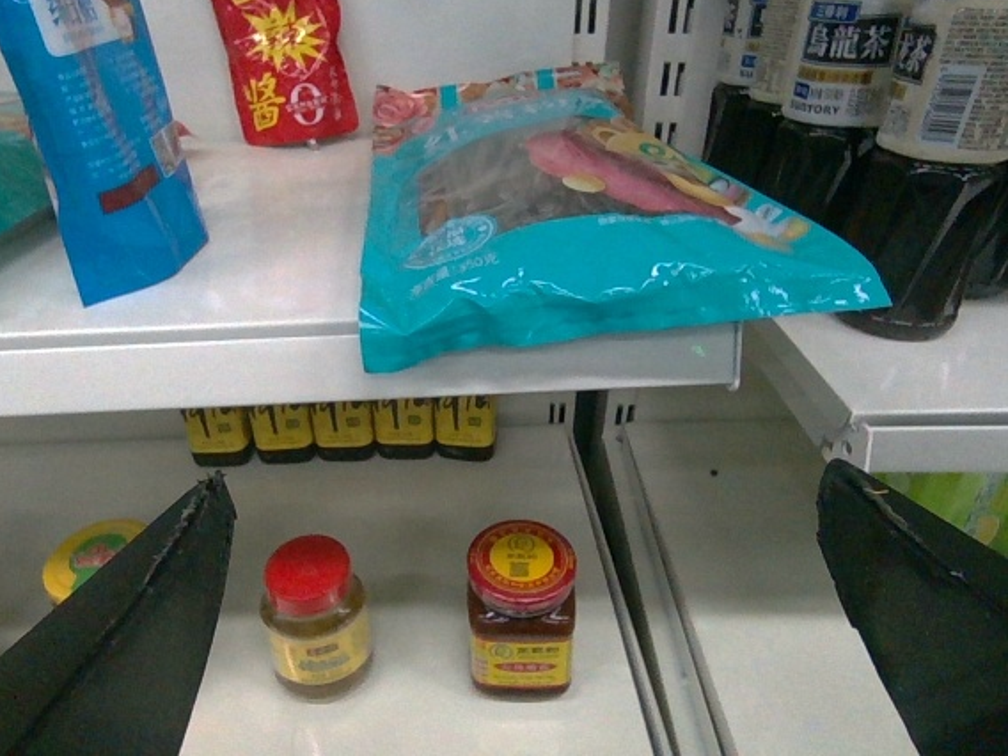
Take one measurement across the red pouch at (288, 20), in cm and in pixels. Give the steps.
Physical span ~ 9.4 cm
Edges: (222, 37), (339, 8)
Apparent span = sqrt((339 - 222)**2 + (37 - 8)**2) = 121 px
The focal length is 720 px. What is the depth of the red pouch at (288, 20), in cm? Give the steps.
Depth = focal length * physical span / apparent span = 720 * 9.4 / 121 = 55.9 cm
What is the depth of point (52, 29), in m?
0.280
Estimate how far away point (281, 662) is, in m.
0.478
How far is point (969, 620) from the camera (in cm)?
7.5
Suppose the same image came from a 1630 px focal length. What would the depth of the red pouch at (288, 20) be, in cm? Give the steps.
Depth = focal length * physical span / apparent span = 1630 * 9.4 / 121 = 126.6 cm
